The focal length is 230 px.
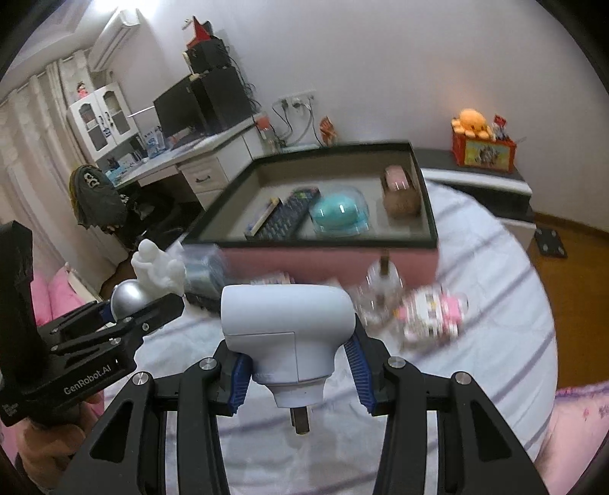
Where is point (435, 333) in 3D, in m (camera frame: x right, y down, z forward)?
(0.100, 0.054, 0.147)

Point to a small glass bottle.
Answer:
(383, 282)

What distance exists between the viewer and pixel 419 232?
0.240 metres

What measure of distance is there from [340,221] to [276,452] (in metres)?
0.235

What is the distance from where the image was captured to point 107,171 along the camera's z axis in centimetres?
157.5

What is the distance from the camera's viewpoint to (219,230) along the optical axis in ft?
1.074

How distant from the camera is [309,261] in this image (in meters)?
0.213

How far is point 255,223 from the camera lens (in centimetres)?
30.3

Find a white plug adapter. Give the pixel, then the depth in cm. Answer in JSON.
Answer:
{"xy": [286, 324], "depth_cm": 8.5}

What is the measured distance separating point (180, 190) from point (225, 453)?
8.132 feet

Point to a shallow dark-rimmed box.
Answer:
[426,213]

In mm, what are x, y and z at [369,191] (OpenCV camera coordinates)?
(101, -101, 321)

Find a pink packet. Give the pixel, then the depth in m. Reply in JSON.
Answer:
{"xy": [434, 316], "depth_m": 0.151}

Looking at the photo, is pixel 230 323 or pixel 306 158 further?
pixel 306 158

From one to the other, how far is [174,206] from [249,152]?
1053 mm

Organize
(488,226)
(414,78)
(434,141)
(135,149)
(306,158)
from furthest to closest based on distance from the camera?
(135,149) → (434,141) → (414,78) → (306,158) → (488,226)

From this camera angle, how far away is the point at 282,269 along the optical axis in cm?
23.3

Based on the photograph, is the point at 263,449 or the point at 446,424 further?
the point at 263,449

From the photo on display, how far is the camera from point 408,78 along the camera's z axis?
0.815 meters

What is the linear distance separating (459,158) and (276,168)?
978mm

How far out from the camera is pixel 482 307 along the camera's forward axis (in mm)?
158
